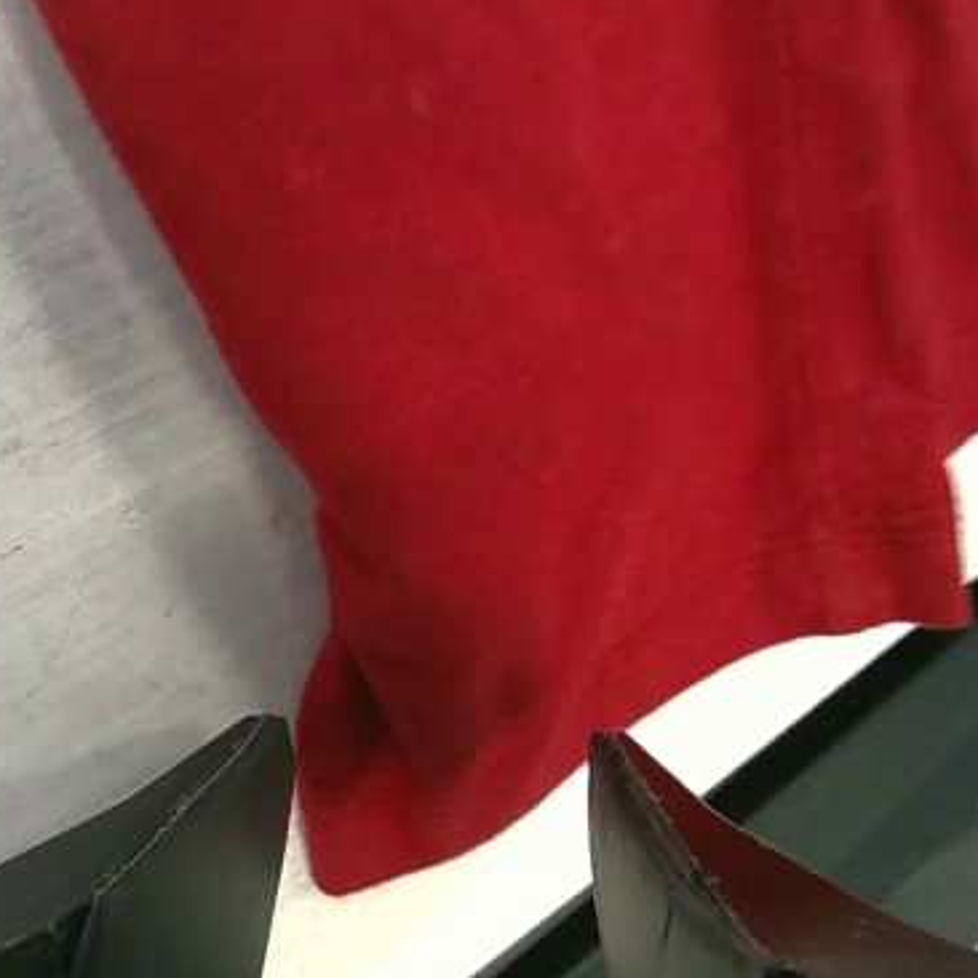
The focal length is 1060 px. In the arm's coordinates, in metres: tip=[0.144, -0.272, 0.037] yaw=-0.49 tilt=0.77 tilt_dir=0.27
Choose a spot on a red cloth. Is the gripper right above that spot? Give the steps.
Red cloth: at (621, 289)
Where the gripper would land: (402, 712)
Error right in the image ≈ 0.042 m
Error up in the image ≈ 0.059 m
Image right, in the arm's axes = (cos(yaw), sin(yaw)) = (cos(-0.49), sin(-0.49)) = (0.882, -0.471)
Image up, in the arm's axes = (-sin(yaw), cos(yaw)) = (0.471, 0.882)
Move = error right · image right + error up · image up = 0.042 · (0.882, -0.471) + 0.059 · (0.471, 0.882) = (0.065, 0.032) m
Target = tip + move = (0.144, -0.272) + (0.065, 0.032) = (0.209, -0.240) m
Distance to move = √(0.065² + 0.032²) = 0.072 m
Lined up (within 0.02 m)? 0.072 ≥ 0.02, so no
